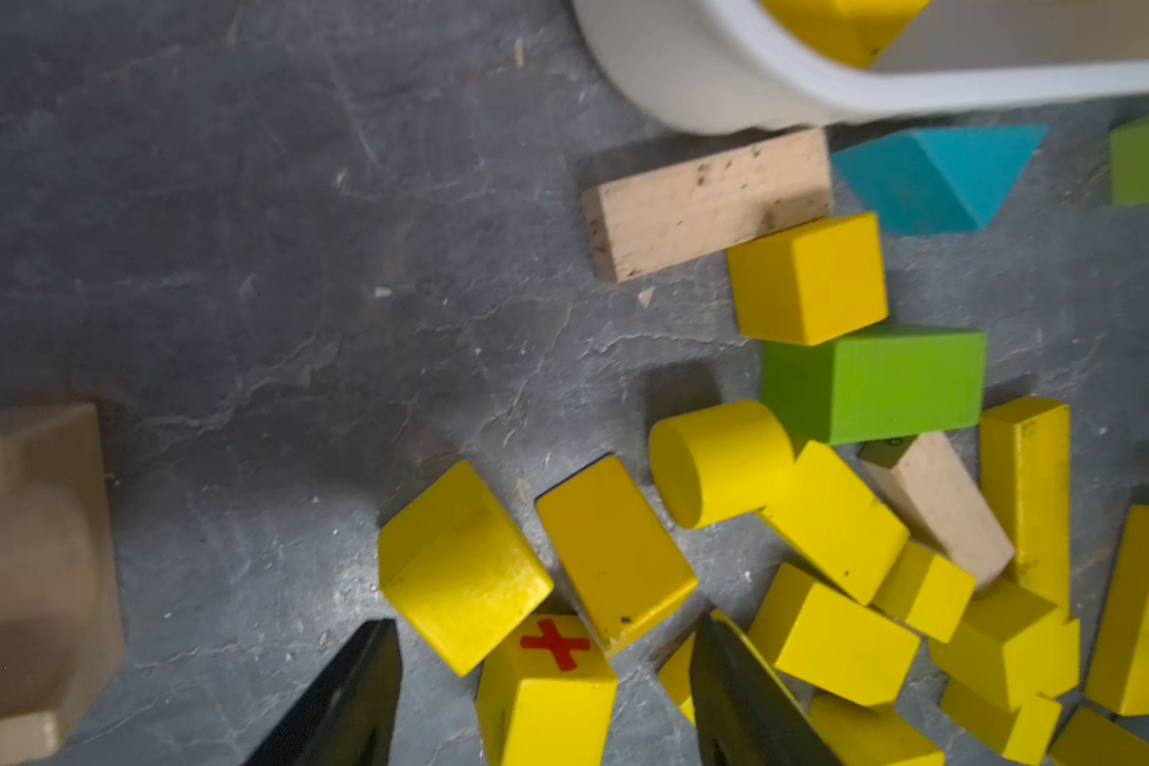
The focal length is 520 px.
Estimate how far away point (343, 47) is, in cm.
12.5
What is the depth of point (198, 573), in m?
0.13
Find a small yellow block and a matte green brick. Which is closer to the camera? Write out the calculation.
Small yellow block: at (545, 692), depth ~ 12.9 cm
Matte green brick: at (891, 380), depth ~ 15.0 cm
Comparison: 12.9 < 15.0
Closer to the camera: small yellow block
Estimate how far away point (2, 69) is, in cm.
10.6
